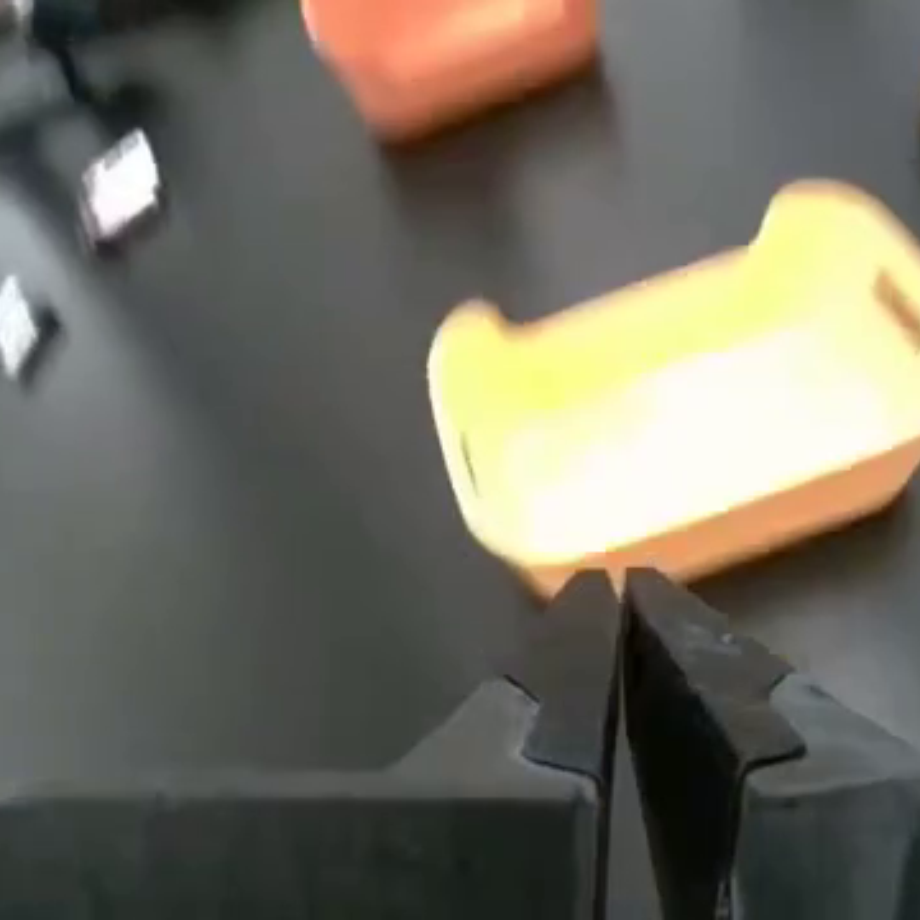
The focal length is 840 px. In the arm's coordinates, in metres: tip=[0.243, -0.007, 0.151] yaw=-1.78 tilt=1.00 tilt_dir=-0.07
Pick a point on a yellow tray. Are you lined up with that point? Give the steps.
Yellow tray: pixel (686, 422)
Going straight down, the gripper lands at: (691, 865)
Error right in the image ≈ 0.016 m
Error up in the image ≈ 0.146 m
Image right, in the arm's axes = (cos(yaw), sin(yaw)) = (cos(-1.78), sin(-1.78)) = (-0.208, -0.978)
Image up, in the arm's axes = (-sin(yaw), cos(yaw)) = (0.978, -0.208)
Move = error right * image right + error up * image up = 0.016 * (-0.208, -0.978) + 0.146 * (0.978, -0.208) = (0.139, -0.046) m
Target = tip + move = (0.243, -0.007) + (0.139, -0.046) = (0.382, -0.053) m
Length of the move = sqrt(0.139^2 + (-0.046)^2) = 0.146 m
Lined up (within 0.02 m)? 0.146 >= 0.02, so no
